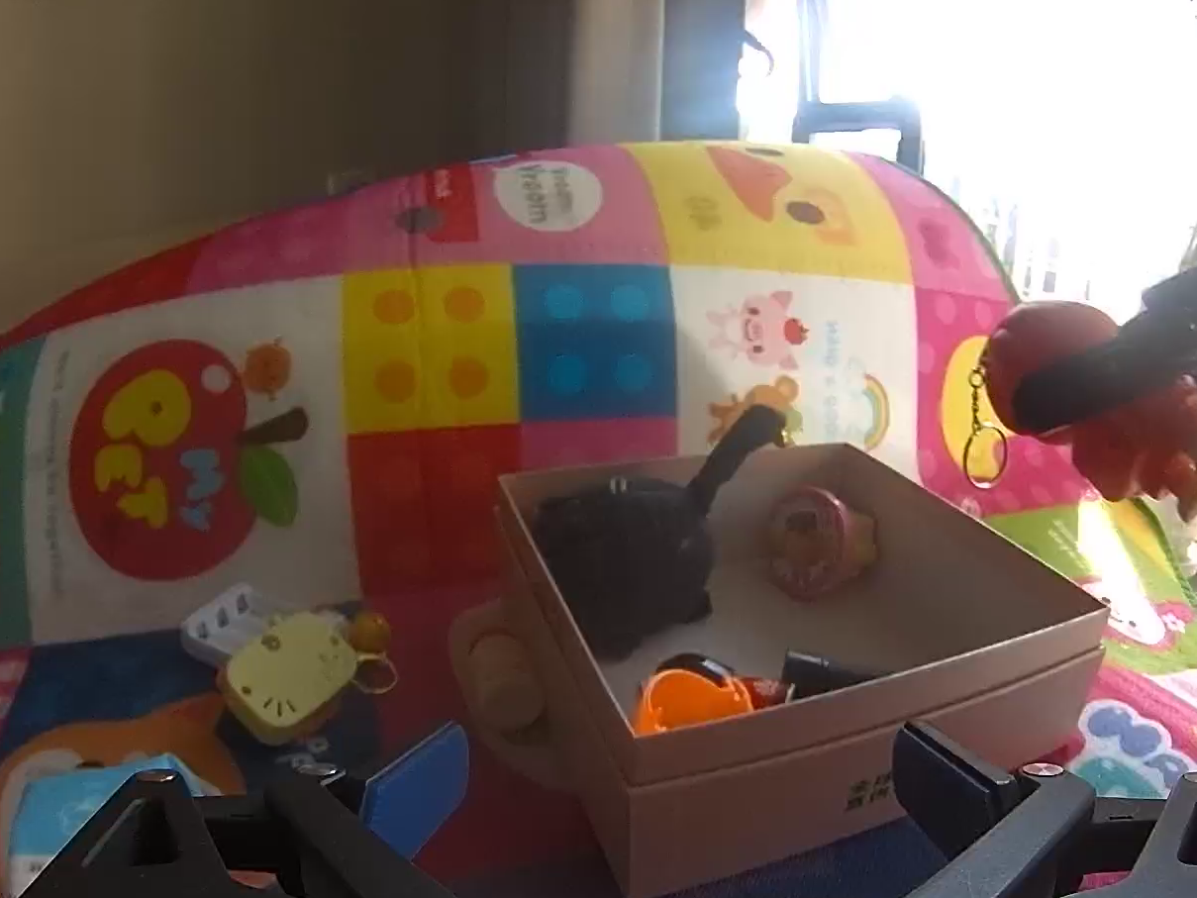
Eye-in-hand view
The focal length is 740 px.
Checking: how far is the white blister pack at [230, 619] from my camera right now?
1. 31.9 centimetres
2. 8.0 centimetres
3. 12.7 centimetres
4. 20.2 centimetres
1

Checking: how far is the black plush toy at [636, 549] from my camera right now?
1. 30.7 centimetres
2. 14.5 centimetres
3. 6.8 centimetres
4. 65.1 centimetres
1

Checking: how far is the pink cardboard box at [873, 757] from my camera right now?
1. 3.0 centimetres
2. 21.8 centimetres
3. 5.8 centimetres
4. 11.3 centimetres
2

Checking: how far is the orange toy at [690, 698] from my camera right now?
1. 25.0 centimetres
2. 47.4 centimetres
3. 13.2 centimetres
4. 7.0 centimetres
1

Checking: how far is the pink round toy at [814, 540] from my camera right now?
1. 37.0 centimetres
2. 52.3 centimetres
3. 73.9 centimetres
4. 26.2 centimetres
1

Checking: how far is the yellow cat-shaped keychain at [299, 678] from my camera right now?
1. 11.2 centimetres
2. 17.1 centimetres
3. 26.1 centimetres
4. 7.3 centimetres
3

